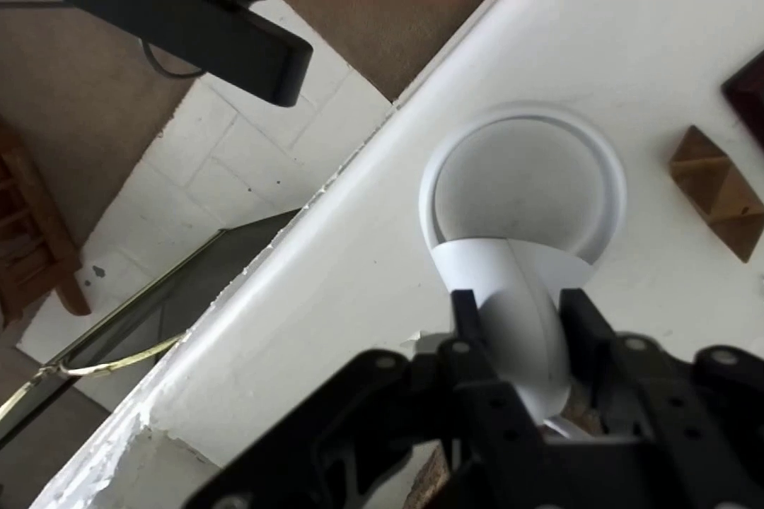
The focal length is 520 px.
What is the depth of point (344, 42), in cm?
140.2
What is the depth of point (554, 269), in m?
0.191
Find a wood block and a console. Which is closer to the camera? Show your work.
Wood block: at (725, 191), depth ≈ 23.0 cm
Console: at (516, 264), depth ≈ 18.7 cm
Compare the depths: 18.7 < 23.0
Closer to the camera: console
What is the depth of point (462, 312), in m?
0.150
